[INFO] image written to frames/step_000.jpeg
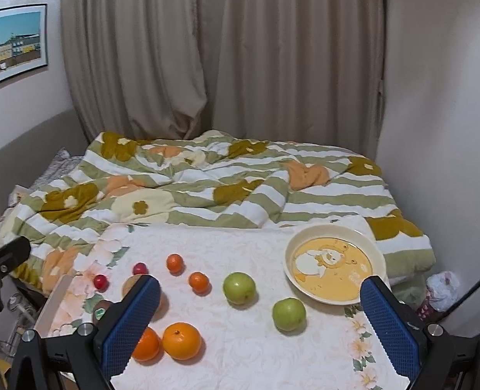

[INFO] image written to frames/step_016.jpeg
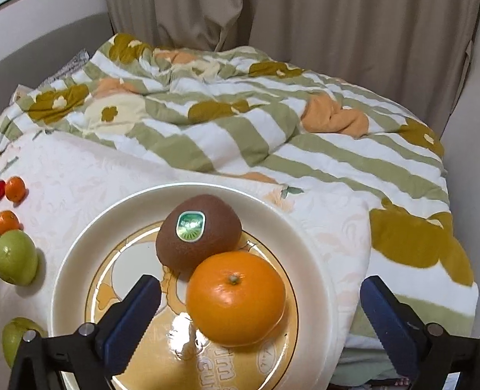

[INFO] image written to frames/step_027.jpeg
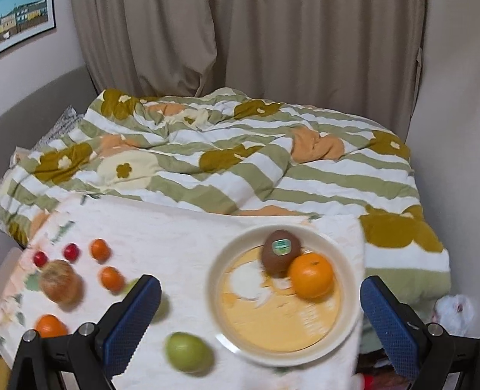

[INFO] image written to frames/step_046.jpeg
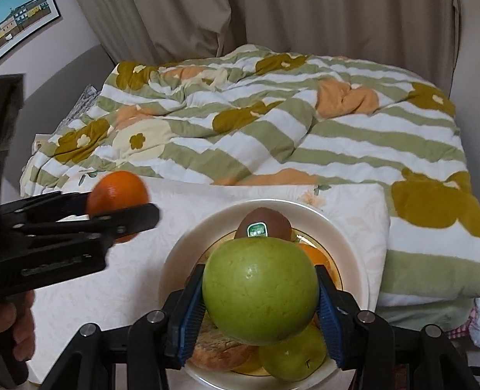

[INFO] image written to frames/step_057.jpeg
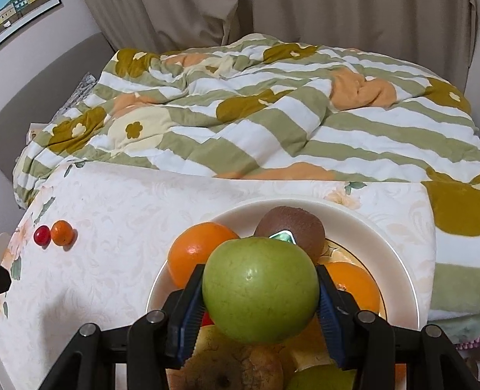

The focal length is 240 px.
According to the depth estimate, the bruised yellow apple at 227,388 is nine centimetres from the camera.
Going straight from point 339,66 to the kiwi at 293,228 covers seventy-seven centimetres.
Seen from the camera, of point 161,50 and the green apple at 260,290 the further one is point 161,50.
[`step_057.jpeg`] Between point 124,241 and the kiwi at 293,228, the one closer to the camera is the kiwi at 293,228.
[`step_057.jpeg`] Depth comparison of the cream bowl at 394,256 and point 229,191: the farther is point 229,191.
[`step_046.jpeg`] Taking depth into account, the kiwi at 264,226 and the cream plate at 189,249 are nine centimetres apart.
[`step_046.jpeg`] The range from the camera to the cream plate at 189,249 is twenty-five centimetres.
